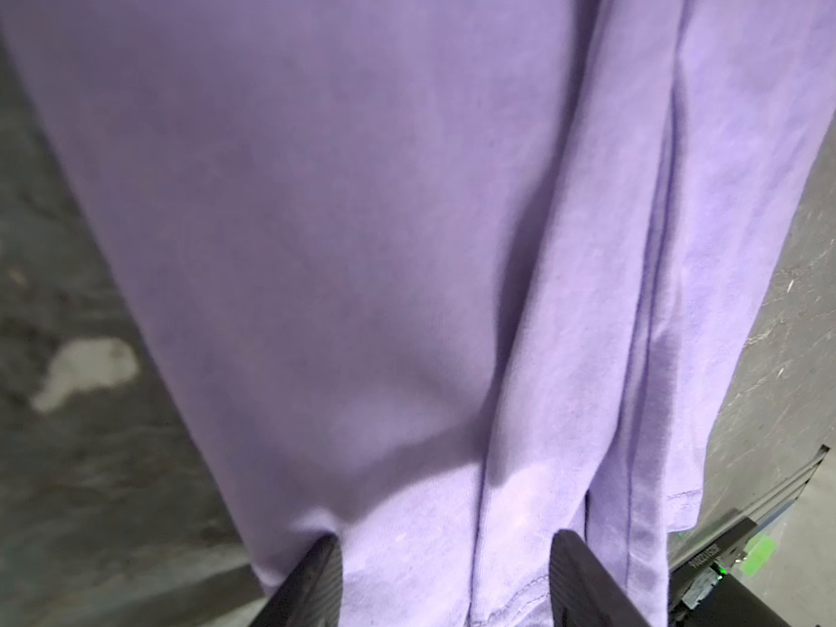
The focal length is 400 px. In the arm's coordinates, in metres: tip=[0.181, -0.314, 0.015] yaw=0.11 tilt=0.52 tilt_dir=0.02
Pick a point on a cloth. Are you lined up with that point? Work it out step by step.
Cloth: pixel (439, 214)
Spot straight below the gripper: (418, 525)
Error right in the image: about 0.006 m
Error up in the image: about 0.073 m
Image right, in the arm's axes = (cos(yaw), sin(yaw)) = (cos(0.11), sin(0.11)) = (0.994, 0.110)
Image up, in the arm's axes = (-sin(yaw), cos(yaw)) = (-0.110, 0.994)
Move = error right * image right + error up * image up = 0.006 * (0.994, 0.110) + 0.073 * (-0.110, 0.994) = (-0.002, 0.073) m
New position = tip + move = (0.181, -0.314) + (-0.002, 0.073) = (0.179, -0.241) m
Length of the move = sqrt((-0.002)^2 + 0.073^2) = 0.073 m
Lined up (within 0.02 m)? 0.073 >= 0.02, so no
